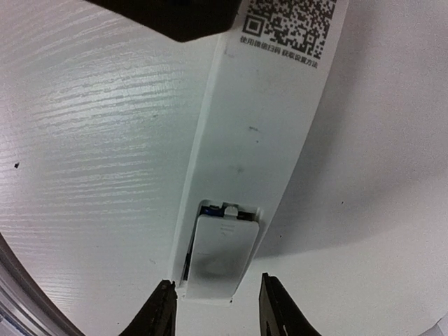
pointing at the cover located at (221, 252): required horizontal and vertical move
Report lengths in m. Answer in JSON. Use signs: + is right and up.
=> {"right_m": 0.002, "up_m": 0.015}
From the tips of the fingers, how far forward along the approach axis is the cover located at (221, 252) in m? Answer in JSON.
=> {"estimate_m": 0.009}
